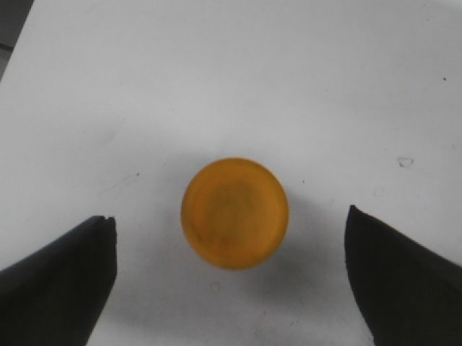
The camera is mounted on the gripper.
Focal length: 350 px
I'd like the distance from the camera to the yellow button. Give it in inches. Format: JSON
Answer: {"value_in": 4.9}
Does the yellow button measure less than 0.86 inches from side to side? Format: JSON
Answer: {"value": false}
